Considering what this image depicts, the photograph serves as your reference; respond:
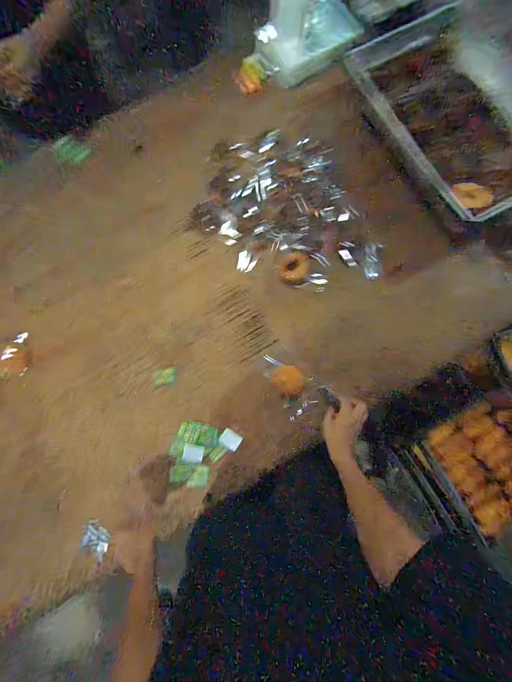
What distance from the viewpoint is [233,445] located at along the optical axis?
0.772m

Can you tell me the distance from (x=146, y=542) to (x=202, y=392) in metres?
0.357

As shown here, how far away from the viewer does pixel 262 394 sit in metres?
0.805

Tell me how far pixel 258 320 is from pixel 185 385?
0.854 feet

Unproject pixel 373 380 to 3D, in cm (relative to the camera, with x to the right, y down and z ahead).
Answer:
(27.6, 9.3, 71.0)

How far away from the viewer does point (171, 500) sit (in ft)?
2.377

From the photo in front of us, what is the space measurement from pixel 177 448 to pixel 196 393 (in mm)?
144

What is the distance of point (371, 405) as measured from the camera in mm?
676

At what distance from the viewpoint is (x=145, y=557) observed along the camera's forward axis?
26.56 inches

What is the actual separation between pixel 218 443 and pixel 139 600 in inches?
13.68

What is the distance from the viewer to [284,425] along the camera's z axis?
78.0cm

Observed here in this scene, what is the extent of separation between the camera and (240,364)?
82.2 cm

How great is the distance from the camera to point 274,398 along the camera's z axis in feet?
2.618

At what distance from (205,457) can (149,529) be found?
0.195m

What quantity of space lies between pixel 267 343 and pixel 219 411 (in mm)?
224

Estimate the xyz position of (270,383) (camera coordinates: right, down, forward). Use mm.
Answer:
(38, 114, 809)

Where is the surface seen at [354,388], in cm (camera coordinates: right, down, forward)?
(23.7, 11.4, 72.5)

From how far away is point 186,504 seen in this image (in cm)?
72.4
